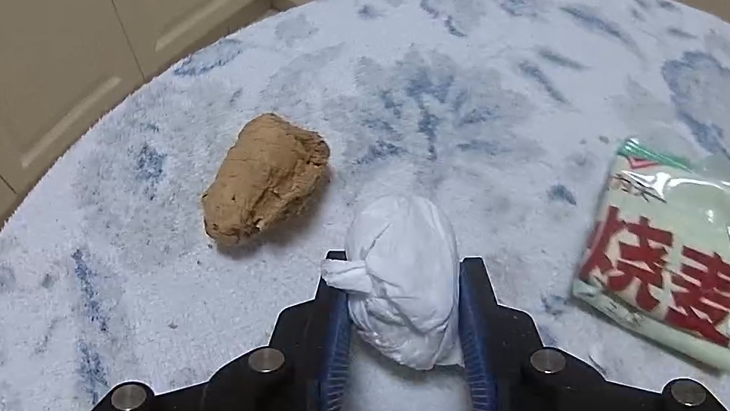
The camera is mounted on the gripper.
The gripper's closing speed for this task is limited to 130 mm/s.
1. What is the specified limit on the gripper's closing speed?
The gripper's closing speed is limited to 130 mm/s.
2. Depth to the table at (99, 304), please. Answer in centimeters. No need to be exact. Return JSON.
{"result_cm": 12}
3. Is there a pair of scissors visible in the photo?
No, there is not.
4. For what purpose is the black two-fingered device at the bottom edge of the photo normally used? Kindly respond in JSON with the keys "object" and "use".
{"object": "gripper", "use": "grasping and holding objects"}
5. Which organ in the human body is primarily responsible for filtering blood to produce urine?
The kidney.
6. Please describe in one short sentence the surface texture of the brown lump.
The brown lump has a rough, creased and slightly cracked surface.
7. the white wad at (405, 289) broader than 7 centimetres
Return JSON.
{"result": false}
